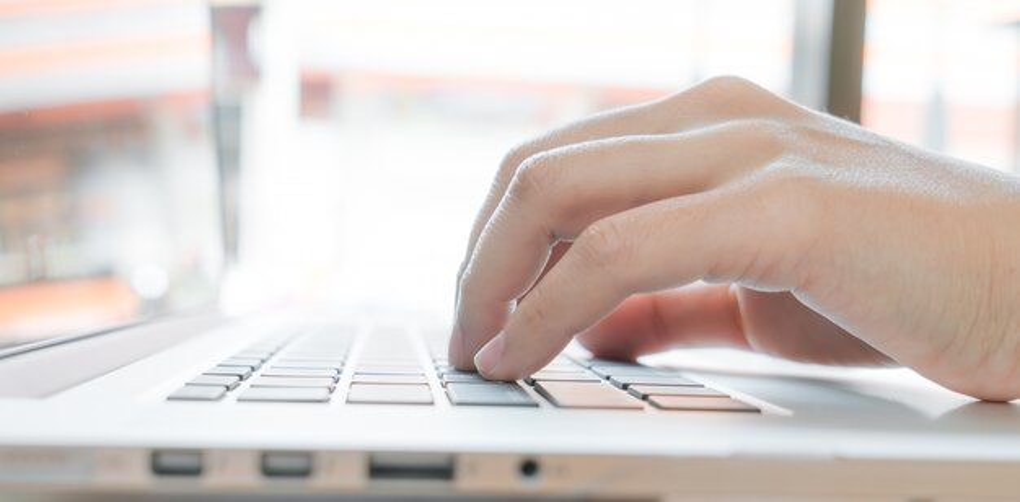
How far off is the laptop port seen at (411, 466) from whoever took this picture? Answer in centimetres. 18.5 cm
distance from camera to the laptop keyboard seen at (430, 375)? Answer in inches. 10.4 in
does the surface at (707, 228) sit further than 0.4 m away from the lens No
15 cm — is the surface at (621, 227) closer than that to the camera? No
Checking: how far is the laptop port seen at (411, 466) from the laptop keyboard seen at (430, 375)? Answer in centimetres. 7.9 cm
